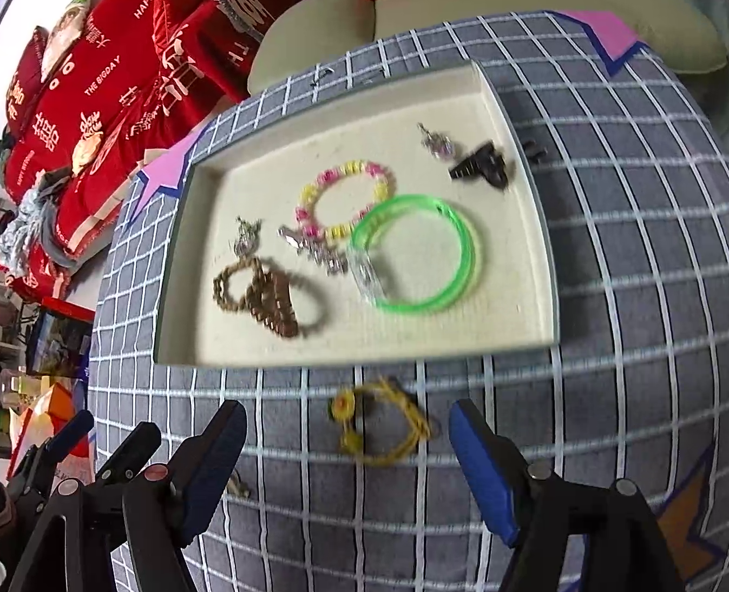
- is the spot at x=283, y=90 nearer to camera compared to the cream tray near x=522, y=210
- No.
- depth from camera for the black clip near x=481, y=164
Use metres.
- 0.188 m.
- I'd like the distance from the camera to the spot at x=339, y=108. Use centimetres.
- 24.7 cm.
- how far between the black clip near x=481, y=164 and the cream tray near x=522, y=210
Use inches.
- 1.5 in.
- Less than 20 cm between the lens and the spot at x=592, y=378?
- Yes.
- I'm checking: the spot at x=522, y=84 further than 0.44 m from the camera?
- No.
